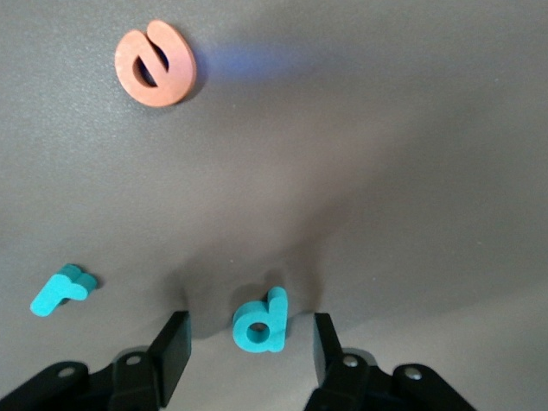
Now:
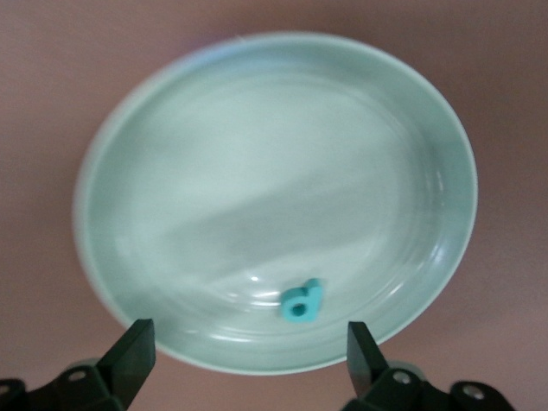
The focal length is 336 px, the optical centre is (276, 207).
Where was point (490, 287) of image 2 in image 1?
out of view
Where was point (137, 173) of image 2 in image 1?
out of view
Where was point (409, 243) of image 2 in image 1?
out of view
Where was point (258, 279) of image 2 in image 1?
out of view
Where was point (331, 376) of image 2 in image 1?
out of view
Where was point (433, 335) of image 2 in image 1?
out of view
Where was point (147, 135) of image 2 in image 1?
out of view
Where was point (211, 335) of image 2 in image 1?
out of view
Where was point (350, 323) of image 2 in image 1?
on the gripper
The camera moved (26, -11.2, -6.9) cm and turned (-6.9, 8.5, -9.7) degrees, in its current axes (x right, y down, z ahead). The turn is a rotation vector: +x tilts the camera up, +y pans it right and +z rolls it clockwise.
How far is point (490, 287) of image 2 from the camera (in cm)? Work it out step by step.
Same point in image 1: out of view, so can't triangulate
Depth ≈ 23.7 cm
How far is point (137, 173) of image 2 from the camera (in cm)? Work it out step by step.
Same point in image 1: out of view, so can't triangulate
Depth ≈ 16.1 cm
